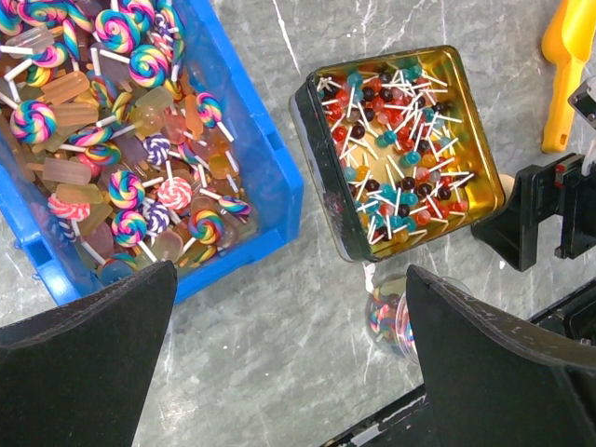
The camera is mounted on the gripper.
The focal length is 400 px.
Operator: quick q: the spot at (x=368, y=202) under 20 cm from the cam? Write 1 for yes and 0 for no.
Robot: 0
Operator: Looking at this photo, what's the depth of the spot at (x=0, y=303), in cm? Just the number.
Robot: 28
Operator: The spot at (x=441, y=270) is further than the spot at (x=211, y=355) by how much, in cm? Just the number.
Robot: 9
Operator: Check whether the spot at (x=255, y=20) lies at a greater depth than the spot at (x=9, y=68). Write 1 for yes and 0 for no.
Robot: 1
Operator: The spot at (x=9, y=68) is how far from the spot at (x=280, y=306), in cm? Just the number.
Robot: 26
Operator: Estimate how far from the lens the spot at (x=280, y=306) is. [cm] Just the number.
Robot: 36
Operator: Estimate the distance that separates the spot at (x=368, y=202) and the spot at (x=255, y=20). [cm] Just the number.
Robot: 20
